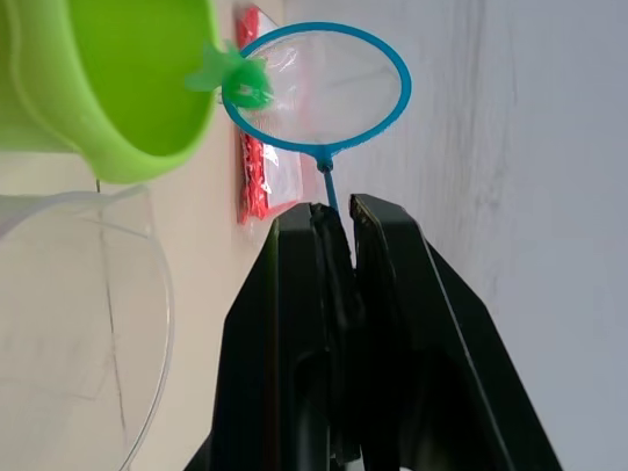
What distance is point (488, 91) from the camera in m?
0.556

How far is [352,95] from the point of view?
0.176 m

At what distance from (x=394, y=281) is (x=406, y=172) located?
55.2 cm

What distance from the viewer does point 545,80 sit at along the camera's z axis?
0.540 meters

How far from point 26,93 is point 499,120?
54.1 centimetres

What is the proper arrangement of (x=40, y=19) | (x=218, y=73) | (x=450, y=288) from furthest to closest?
1. (x=218, y=73)
2. (x=40, y=19)
3. (x=450, y=288)

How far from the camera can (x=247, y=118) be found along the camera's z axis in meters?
0.166

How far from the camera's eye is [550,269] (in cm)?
57.6

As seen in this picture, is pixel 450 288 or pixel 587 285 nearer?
pixel 450 288

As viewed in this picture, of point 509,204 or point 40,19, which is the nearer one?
point 40,19

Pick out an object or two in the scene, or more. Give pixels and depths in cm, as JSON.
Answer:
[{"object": "green fish", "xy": [233, 74], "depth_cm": 16.9}]

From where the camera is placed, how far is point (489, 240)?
589 millimetres

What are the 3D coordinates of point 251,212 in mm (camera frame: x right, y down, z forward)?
(-62, -22, 444)

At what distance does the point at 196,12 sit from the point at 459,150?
44.6cm

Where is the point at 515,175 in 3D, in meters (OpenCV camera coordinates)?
(0.250, -0.075, 0.569)

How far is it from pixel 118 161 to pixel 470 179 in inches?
19.66

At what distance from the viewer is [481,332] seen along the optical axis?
0.063 meters

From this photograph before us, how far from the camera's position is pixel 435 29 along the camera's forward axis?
556mm
